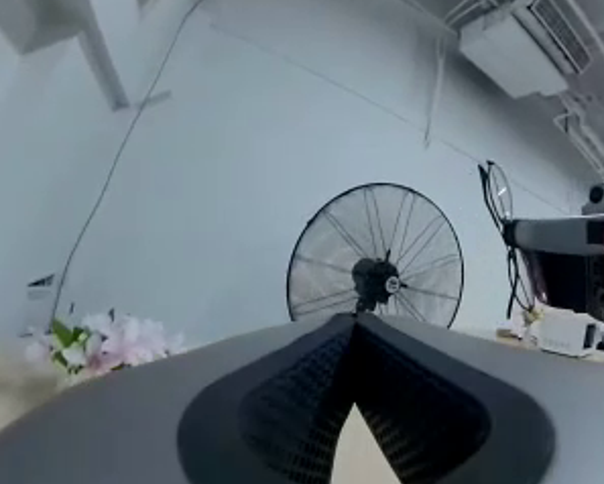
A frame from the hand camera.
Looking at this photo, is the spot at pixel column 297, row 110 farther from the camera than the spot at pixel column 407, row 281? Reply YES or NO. YES.
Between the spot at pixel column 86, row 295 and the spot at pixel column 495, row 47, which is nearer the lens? The spot at pixel column 86, row 295, it seems.
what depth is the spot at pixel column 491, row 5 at Maybe 1.60m.
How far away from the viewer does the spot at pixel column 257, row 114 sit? Estimated at 1.63m.
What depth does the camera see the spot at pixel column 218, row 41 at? It's about 1.50m away.
